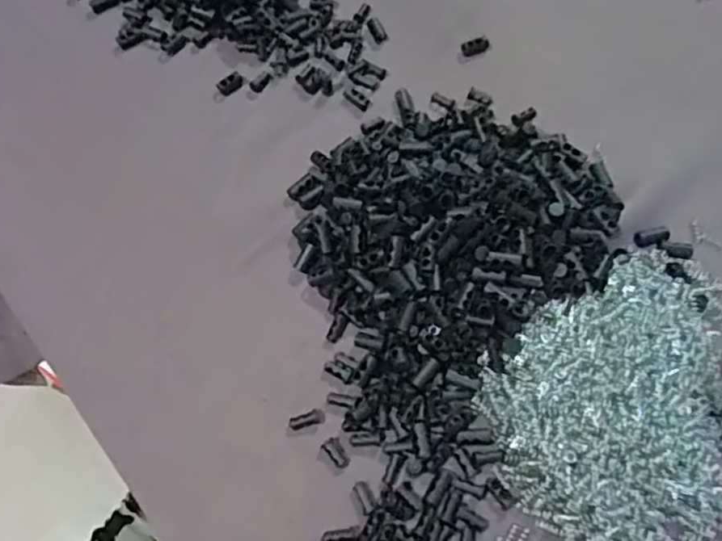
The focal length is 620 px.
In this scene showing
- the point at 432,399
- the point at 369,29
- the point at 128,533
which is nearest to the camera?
the point at 432,399

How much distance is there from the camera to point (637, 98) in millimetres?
445

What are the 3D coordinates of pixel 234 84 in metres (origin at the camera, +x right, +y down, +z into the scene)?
(-0.091, -0.134, 0.443)

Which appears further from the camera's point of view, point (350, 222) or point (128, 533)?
point (128, 533)

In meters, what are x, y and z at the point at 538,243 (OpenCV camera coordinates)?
(0.102, -0.016, 0.370)

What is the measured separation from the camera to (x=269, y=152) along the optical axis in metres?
0.428

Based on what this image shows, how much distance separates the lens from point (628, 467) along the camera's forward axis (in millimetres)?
326

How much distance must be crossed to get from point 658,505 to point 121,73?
44.3 centimetres

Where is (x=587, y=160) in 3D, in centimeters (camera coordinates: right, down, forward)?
(14.7, -7.2, 42.0)

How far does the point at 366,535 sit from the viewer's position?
1.059ft

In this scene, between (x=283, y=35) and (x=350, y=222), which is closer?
(x=350, y=222)

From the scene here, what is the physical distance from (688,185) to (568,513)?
229 millimetres

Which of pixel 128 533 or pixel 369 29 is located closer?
pixel 128 533

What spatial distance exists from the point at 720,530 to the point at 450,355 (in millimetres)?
158

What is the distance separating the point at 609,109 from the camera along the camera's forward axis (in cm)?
44.3

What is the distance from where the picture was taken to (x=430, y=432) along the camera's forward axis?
1.125 feet

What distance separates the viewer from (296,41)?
45.9cm

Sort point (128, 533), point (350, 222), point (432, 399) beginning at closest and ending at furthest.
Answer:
point (432, 399) < point (350, 222) < point (128, 533)

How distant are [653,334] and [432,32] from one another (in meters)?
0.267

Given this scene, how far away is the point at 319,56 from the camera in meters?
0.456

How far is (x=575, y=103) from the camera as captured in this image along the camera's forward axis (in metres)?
0.443

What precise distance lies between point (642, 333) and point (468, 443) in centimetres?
10.9

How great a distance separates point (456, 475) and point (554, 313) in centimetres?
10.4
